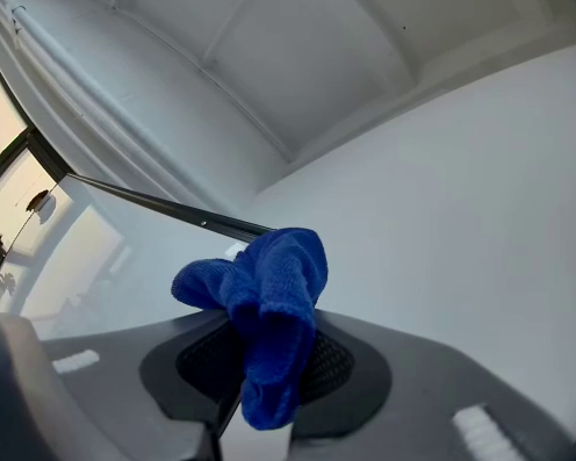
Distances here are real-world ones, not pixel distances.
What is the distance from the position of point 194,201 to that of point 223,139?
2.549 feet

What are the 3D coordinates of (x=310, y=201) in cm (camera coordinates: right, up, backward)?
(9.5, 12.0, -72.3)

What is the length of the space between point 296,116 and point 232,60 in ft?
2.563

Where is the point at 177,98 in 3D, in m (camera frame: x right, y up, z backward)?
(-0.833, 1.019, -0.974)

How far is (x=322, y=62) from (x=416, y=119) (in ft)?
3.354

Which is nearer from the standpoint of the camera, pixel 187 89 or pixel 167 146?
pixel 167 146

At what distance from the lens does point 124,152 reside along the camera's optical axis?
0.631m

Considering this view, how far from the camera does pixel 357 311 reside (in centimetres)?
33.9

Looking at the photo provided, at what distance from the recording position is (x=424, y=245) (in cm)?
31.9

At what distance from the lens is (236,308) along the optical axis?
7.6 cm

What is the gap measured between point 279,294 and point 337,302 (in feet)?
1.155

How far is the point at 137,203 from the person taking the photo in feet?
0.661

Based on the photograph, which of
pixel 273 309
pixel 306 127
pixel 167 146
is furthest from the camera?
pixel 306 127

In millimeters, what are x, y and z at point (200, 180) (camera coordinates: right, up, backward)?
(-370, 211, -669)

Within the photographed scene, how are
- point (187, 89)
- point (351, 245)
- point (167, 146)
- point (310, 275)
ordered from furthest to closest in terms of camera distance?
1. point (187, 89)
2. point (167, 146)
3. point (351, 245)
4. point (310, 275)

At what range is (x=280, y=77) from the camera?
1177mm

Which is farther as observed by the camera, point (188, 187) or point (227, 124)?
point (227, 124)

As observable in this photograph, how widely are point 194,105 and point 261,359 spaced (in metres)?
1.618

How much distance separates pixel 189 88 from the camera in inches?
40.99

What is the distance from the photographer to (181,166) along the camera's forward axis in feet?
2.011

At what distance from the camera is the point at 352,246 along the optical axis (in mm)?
450

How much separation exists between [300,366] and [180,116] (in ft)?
4.979

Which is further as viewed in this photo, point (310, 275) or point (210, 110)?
point (210, 110)
